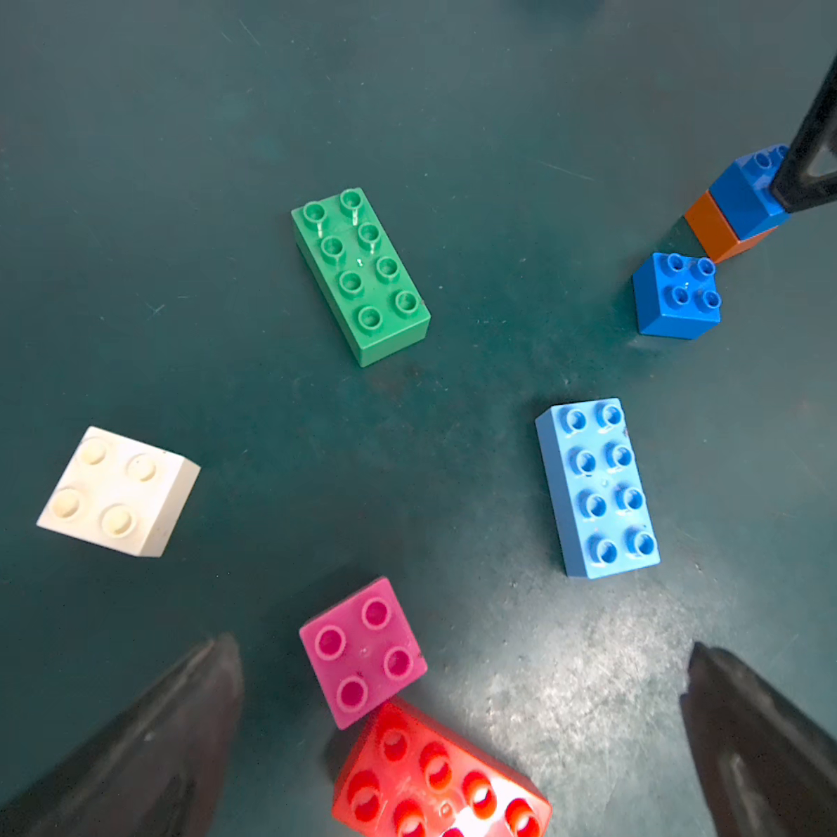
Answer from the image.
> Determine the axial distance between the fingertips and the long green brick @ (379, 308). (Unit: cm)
12.0 centimeters.
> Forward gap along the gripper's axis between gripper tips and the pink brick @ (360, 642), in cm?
4.2 centimeters.
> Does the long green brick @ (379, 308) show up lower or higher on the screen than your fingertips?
Higher.
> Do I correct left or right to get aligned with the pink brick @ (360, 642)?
Left.
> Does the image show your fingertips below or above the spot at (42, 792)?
Above.
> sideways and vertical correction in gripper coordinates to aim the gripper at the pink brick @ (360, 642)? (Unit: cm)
Left: 3.4 centimeters, down: 4.3 centimeters.
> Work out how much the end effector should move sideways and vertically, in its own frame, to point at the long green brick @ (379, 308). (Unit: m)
Left: 0.034 meters, up: 0.038 meters.
